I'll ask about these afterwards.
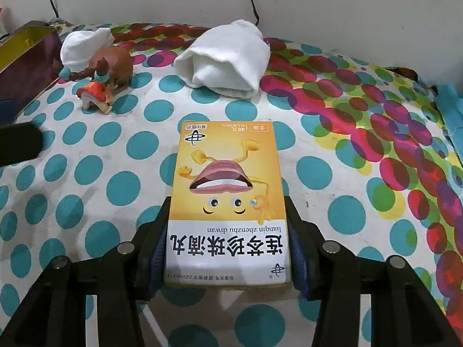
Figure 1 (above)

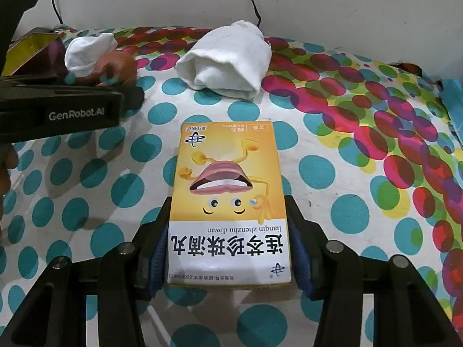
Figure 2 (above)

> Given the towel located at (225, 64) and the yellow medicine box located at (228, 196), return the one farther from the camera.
the towel
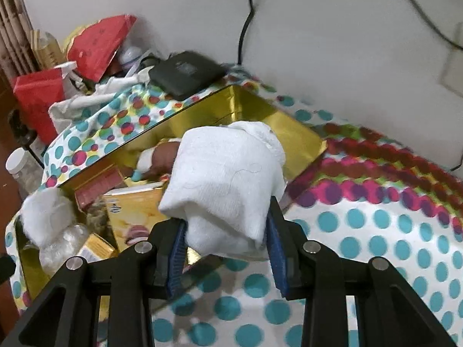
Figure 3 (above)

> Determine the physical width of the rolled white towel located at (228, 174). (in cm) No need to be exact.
5 cm
